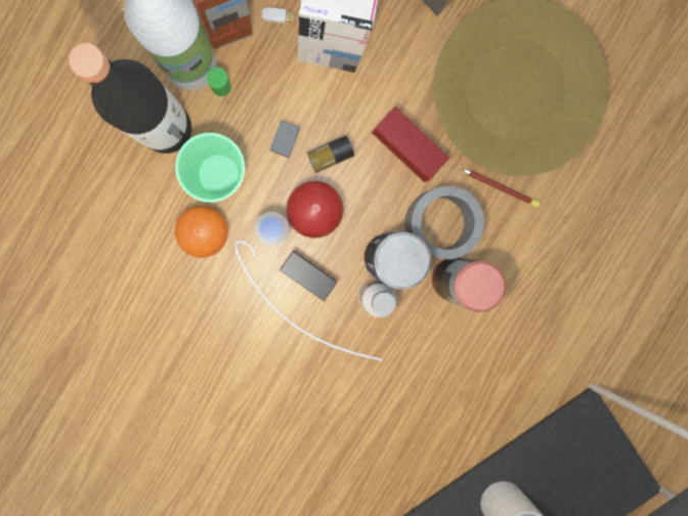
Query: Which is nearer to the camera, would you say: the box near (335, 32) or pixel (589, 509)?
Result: The box near (335, 32).
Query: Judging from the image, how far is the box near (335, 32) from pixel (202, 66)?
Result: 18.3 centimeters.
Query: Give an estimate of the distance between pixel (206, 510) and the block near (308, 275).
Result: 39.1 centimeters.
